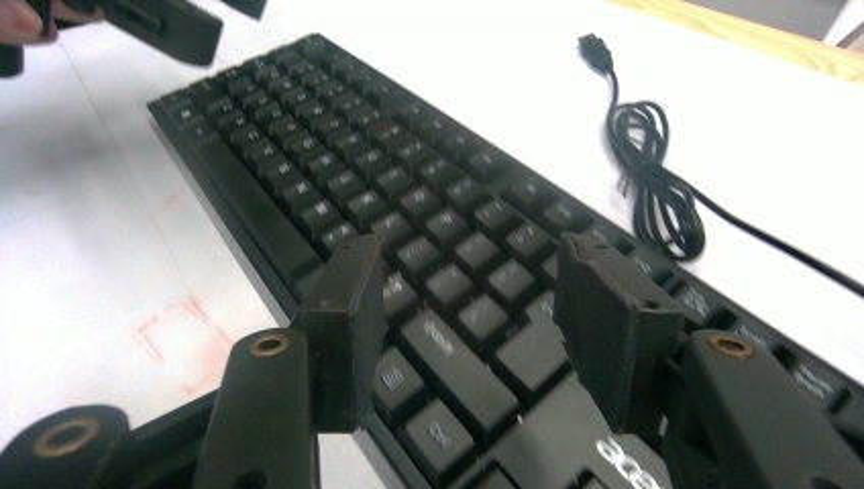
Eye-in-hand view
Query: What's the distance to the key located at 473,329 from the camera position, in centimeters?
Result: about 15.5 centimeters
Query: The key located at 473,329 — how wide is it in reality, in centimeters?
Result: about 1.7 centimeters
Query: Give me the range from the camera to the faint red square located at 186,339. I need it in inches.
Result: about 7.2 inches
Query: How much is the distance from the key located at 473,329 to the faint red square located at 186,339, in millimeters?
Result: about 120 millimeters
